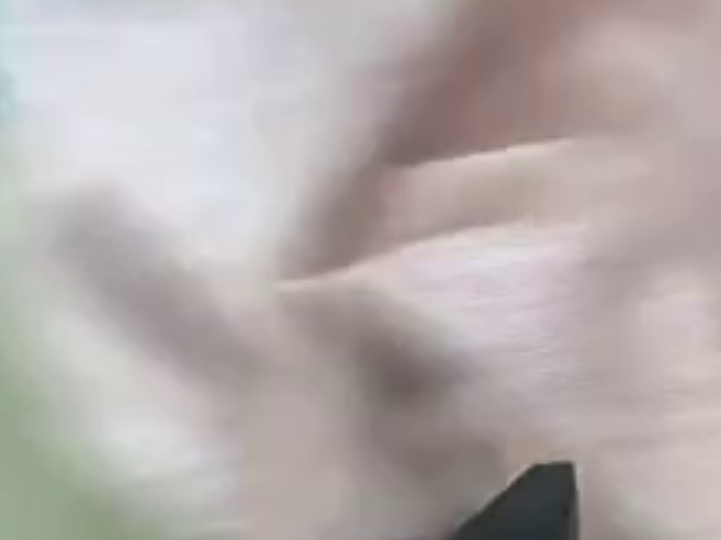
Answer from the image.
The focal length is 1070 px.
- Straight-line distance, the spot at pixel (37,57) to the spot at pixel (232,353)?
A. 0.074 m
B. 0.128 m
- B. 0.128 m
- whats closer to the camera the spot at pixel (199,80) or the spot at pixel (337,492)
A. the spot at pixel (199,80)
B. the spot at pixel (337,492)
- B. the spot at pixel (337,492)
- Let me know the depth of the spot at pixel (337,70).
A. 0.345 m
B. 0.737 m
- A. 0.345 m
- Please tell me the depth of the spot at pixel (291,21) as seen from the camera.
A. 0.088 m
B. 0.363 m
C. 0.227 m
D. 0.141 m
- B. 0.363 m
- Need the farther of the spot at pixel (232,353) and the spot at pixel (37,57) from the camera.
A. the spot at pixel (232,353)
B. the spot at pixel (37,57)
- B. the spot at pixel (37,57)
